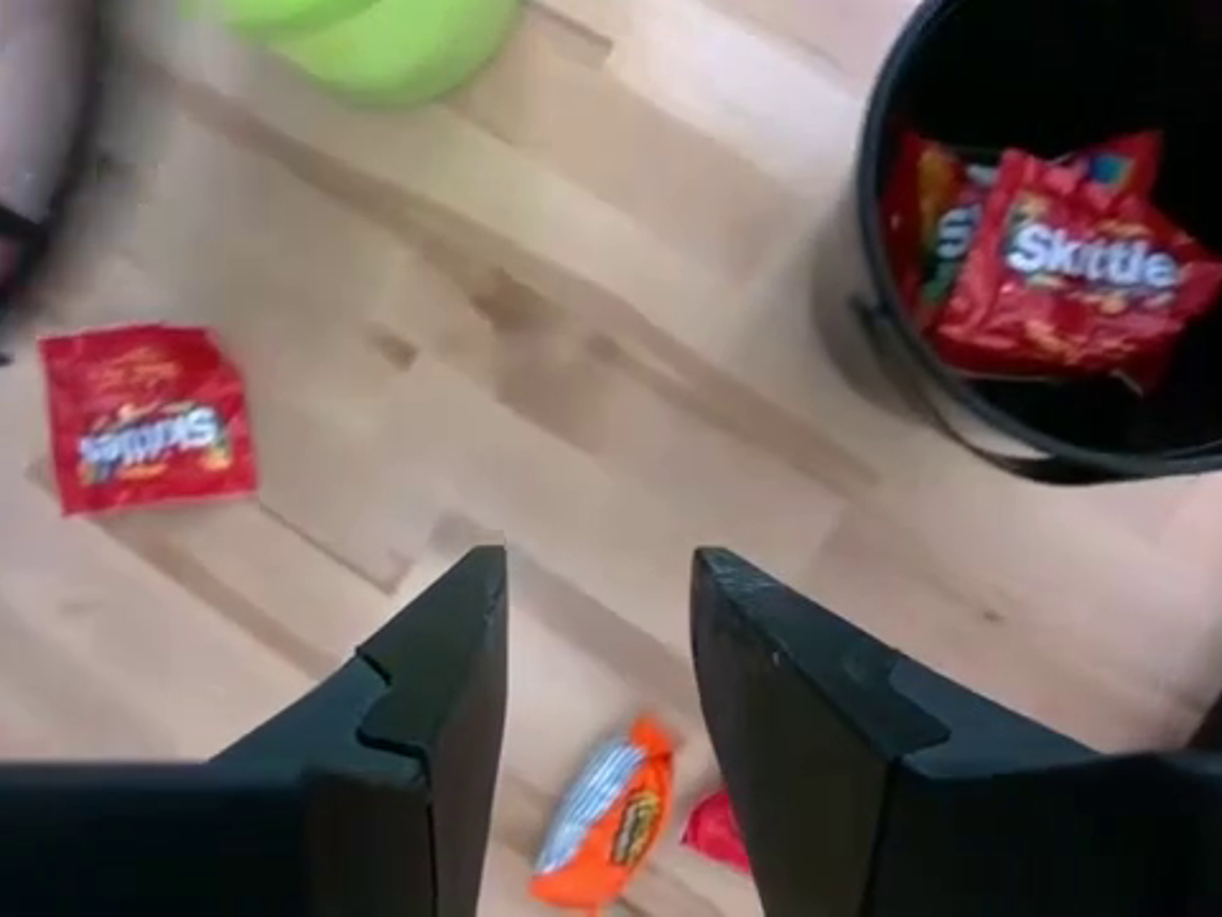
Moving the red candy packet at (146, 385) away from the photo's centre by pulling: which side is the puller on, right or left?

left

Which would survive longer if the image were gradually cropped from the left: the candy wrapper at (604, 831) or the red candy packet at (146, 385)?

the candy wrapper

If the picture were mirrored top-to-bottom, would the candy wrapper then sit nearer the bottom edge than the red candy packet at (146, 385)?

no

